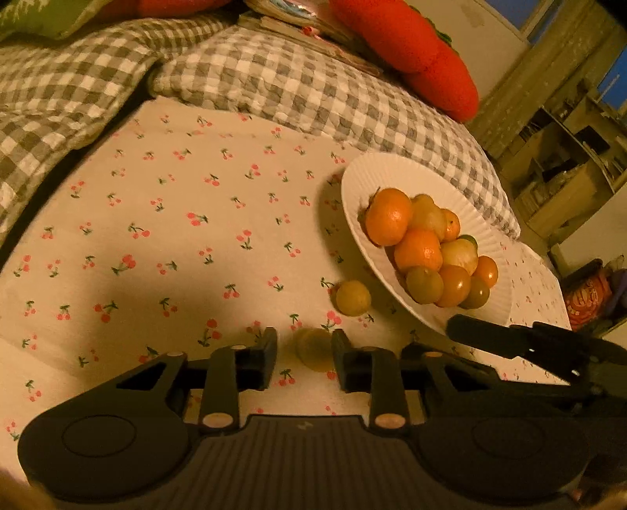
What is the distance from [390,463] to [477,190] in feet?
1.45

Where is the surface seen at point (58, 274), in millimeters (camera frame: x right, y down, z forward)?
(-168, 4, 147)

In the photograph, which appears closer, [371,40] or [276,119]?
[276,119]

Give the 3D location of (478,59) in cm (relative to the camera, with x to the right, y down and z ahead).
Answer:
(132.7, -159.2, 149.7)

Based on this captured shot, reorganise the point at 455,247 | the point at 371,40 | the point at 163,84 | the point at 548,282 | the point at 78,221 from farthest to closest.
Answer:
the point at 548,282 > the point at 371,40 > the point at 163,84 > the point at 455,247 > the point at 78,221

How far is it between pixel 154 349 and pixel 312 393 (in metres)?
0.10

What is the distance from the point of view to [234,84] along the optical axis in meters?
0.27

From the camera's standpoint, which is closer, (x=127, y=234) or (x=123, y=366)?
(x=123, y=366)

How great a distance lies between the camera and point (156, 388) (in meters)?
0.07

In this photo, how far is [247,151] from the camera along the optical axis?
0.868ft

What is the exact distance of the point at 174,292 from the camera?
0.582 ft

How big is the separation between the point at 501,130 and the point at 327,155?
2.24 metres

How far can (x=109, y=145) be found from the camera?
214 mm

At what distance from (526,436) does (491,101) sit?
2465 millimetres

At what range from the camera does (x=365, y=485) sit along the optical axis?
0.130ft

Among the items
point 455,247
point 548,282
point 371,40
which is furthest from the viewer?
point 548,282

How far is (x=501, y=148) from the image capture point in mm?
1790

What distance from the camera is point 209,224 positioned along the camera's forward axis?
8.46 inches

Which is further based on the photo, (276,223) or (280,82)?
(280,82)

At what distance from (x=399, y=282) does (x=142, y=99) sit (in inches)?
13.19

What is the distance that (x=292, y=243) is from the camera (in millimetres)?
232

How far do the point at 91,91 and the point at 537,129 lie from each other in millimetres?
2572

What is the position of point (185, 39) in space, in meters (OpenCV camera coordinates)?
(-0.178, -0.343, 0.308)
